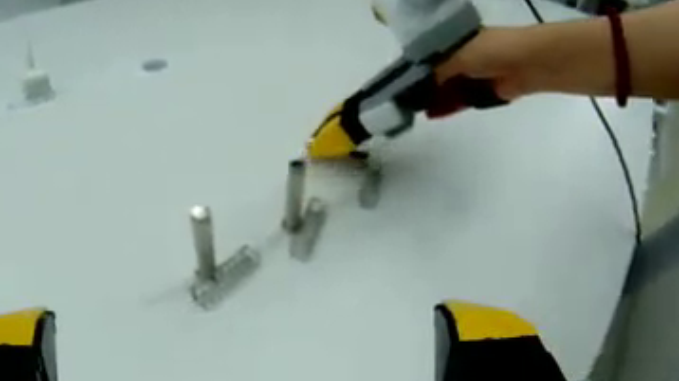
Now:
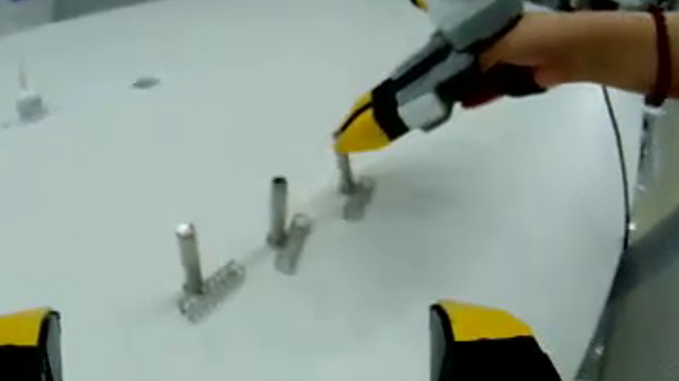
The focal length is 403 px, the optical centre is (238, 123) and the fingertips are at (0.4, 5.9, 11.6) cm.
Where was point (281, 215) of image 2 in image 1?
[297, 199]
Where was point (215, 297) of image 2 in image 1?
[228, 284]
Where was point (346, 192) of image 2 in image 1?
[361, 178]
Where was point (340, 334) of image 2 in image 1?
[350, 326]
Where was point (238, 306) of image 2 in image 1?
[251, 293]
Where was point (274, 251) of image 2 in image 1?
[289, 236]
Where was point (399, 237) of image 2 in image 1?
[413, 227]
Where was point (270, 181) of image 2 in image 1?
[287, 164]
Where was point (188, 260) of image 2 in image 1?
[202, 245]
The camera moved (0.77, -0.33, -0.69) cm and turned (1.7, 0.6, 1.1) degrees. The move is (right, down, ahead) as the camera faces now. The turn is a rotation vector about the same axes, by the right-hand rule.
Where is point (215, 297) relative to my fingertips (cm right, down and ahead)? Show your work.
In image 1: (228, 284)
Lens distortion: too large to triangulate
Depth: about 25.3 cm
Right of the camera: about -1.5 cm
Down from the camera: about 11.8 cm
From the fingertips = (right, down, depth) - fingertips = (-1.5, 11.8, 25.3) - (0.4, 5.9, 11.6) = (-1.9, 5.9, 13.7) cm
If I closed now, would that point be between the fingertips? no
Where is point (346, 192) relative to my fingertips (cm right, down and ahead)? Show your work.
In image 1: (361, 178)
Lens distortion: too large to triangulate
Depth: about 34.1 cm
Right of the camera: about 9.5 cm
Down from the camera: about 6.1 cm
From the fingertips = (right, down, depth) - fingertips = (9.5, 6.1, 34.1) - (0.4, 5.9, 11.6) = (9.1, 0.2, 22.5) cm
If I closed now, would that point be between the fingertips? no
